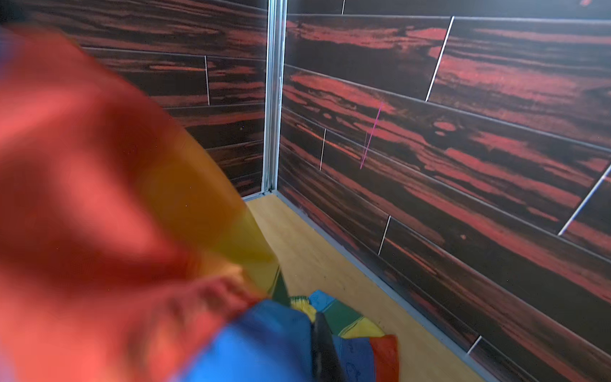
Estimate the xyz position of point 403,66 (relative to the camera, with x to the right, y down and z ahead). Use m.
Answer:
(0.172, -0.204, 0.423)

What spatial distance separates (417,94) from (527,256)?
0.283 metres

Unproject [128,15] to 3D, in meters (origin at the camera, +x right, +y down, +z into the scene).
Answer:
(-0.347, -0.319, 0.465)

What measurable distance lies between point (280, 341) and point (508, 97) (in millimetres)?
414

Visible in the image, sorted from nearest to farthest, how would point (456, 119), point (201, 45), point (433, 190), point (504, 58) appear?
point (504, 58), point (456, 119), point (433, 190), point (201, 45)

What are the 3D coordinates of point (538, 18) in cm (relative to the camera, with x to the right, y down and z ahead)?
(28.0, -19.4, 29.3)

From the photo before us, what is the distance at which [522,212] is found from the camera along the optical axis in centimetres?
34.7

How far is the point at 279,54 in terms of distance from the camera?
2.169ft

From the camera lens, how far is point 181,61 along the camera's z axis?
55.3cm

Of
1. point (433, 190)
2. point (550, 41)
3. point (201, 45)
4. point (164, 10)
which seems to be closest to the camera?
point (550, 41)

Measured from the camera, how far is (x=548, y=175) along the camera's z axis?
12.52 inches

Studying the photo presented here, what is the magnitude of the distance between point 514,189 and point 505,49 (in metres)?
0.178

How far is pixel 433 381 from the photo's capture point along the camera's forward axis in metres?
0.412

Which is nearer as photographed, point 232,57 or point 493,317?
point 493,317

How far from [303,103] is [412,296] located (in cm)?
50.1

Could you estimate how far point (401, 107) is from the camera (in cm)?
44.2

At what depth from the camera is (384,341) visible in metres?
0.438

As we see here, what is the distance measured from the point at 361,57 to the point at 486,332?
52.5 cm

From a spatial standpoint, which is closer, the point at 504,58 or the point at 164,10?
the point at 504,58

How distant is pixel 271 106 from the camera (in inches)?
28.69

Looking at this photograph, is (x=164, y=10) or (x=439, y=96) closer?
(x=439, y=96)

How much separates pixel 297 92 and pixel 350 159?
240 millimetres

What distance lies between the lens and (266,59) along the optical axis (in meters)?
0.677
